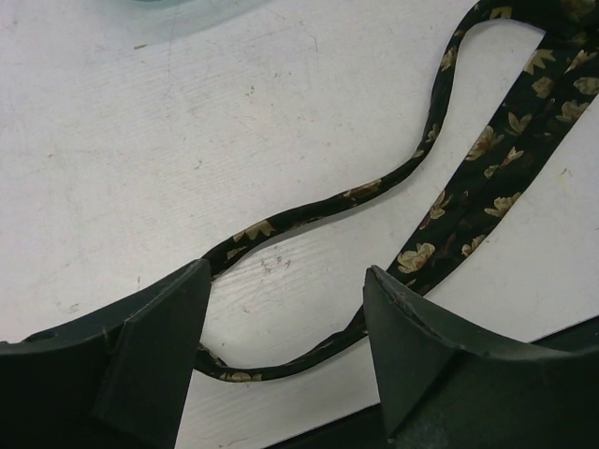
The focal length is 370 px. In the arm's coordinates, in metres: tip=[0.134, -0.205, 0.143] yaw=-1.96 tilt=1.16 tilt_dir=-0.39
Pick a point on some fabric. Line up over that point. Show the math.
Fabric: at (556, 86)
Going straight down, the gripper lands at: (291, 299)
Offset right in the image ≈ 0.216 m
Offset up in the image ≈ 0.174 m
Image right, in the arm's axes = (cos(yaw), sin(yaw)) = (cos(-1.96), sin(-1.96)) = (-0.379, -0.925)
Image up, in the arm's axes = (-sin(yaw), cos(yaw)) = (0.925, -0.379)
Move = offset right × image right + offset up × image up = 0.216 × (-0.379, -0.925) + 0.174 × (0.925, -0.379) = (0.079, -0.266) m
New position = tip + move = (0.134, -0.205) + (0.079, -0.266) = (0.213, -0.471) m
Length of the move = √(0.079² + (-0.266)²) = 0.277 m
Lined up to begin with (within 0.02 m)? 0.277 ≥ 0.02, so no
